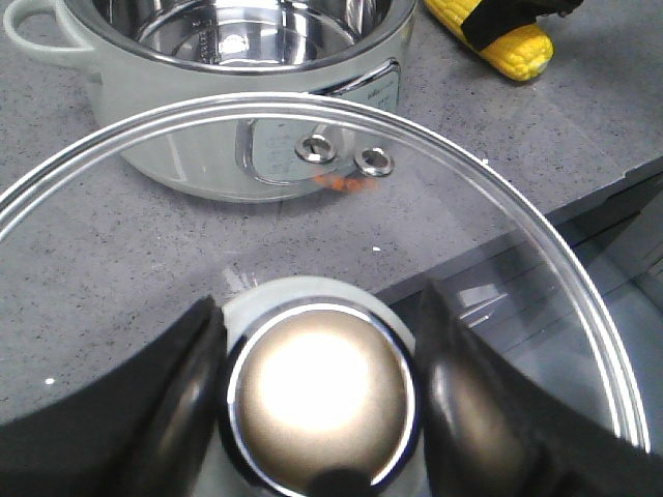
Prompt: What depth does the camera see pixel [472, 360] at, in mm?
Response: 92 millimeters, roughly.

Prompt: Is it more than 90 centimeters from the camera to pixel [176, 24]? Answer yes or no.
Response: no

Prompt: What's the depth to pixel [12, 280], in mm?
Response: Close to 343 millimeters.

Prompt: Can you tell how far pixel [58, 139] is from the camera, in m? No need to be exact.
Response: Depth: 0.42 meters.

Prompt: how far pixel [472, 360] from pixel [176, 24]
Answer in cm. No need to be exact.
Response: 42 centimeters or so.

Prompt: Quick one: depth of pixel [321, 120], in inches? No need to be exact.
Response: It's roughly 9 inches from the lens.

